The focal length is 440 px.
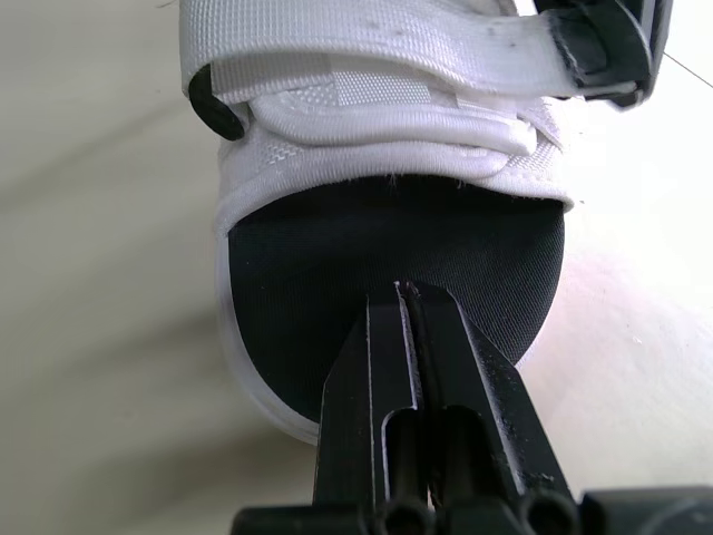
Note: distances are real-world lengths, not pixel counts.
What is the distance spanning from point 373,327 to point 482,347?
0.018 metres

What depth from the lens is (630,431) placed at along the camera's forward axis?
0.399 feet

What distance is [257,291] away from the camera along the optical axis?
102 millimetres

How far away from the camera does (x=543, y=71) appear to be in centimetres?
9.1

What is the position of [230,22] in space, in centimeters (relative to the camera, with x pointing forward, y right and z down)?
(8.2, -2.5, -4.7)

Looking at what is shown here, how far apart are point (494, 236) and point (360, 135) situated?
49 millimetres

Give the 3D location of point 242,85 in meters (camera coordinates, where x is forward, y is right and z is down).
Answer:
(0.087, -0.024, -0.037)

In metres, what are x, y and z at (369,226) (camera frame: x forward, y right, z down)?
(0.111, 0.002, -0.011)

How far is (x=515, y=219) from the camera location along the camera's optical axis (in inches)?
4.58

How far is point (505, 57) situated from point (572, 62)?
0.047 ft

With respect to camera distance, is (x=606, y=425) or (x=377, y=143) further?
(x=606, y=425)

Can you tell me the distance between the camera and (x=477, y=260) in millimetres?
111

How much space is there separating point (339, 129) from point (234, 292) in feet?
0.146

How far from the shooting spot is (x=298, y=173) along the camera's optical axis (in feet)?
0.298

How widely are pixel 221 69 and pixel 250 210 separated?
0.030 metres

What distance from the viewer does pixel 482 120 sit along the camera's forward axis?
0.295 ft

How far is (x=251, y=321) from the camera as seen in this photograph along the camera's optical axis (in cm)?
9.9

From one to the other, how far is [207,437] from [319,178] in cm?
7.1

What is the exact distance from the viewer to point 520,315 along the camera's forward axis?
0.348 ft

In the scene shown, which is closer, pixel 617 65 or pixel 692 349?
pixel 617 65

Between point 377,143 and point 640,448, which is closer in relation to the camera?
point 377,143
